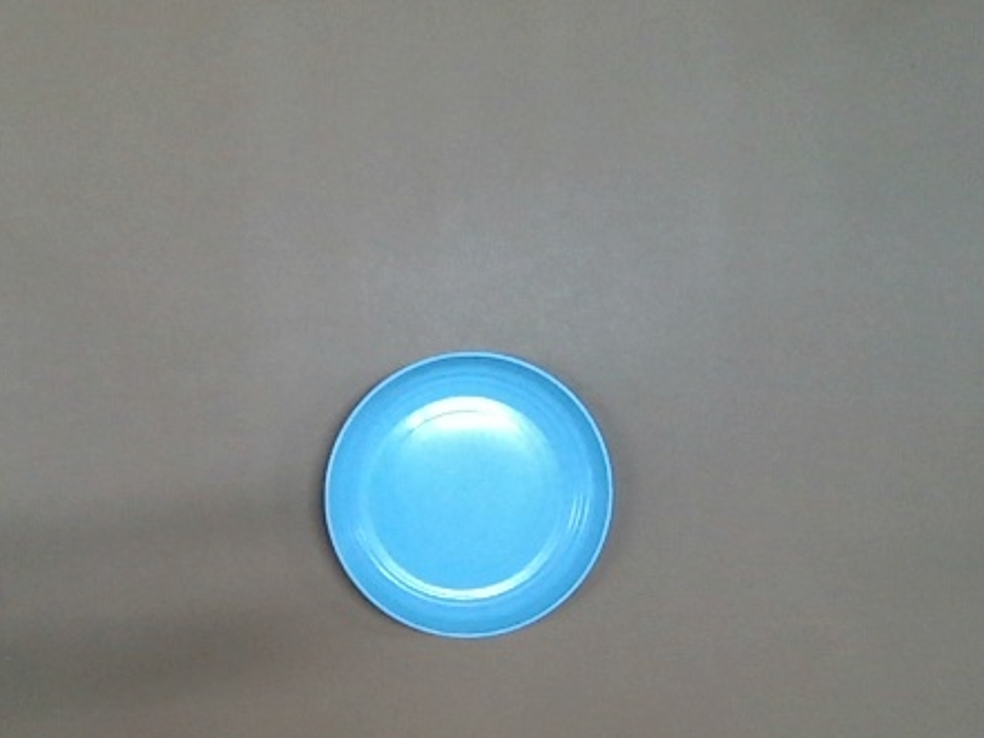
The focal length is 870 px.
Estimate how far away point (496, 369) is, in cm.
59.3
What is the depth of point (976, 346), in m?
0.61
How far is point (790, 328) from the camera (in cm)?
60.6
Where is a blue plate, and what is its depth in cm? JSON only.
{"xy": [467, 476], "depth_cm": 60.9}
